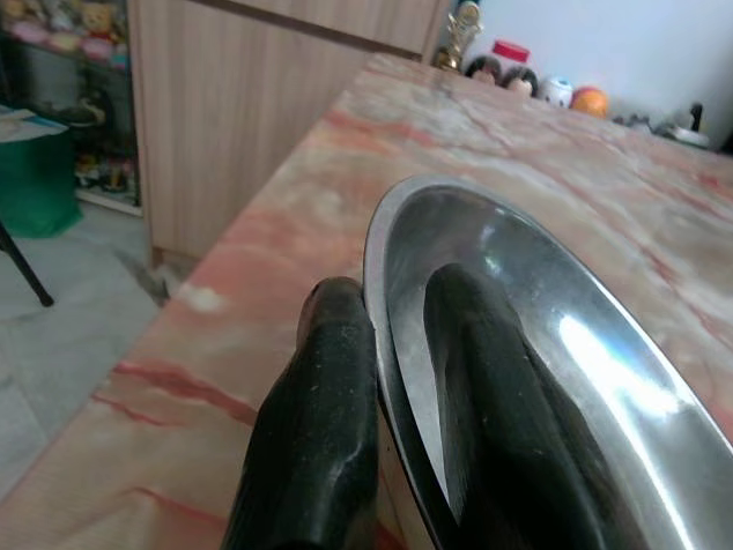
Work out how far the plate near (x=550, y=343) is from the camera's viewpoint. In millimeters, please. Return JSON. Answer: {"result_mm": 208}
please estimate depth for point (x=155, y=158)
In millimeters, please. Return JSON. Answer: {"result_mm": 1044}
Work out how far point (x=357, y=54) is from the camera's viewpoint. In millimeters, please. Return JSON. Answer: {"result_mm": 861}
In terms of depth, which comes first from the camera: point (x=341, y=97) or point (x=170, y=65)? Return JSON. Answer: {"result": "point (x=341, y=97)"}
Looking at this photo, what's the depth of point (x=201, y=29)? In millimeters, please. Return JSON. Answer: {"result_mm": 875}
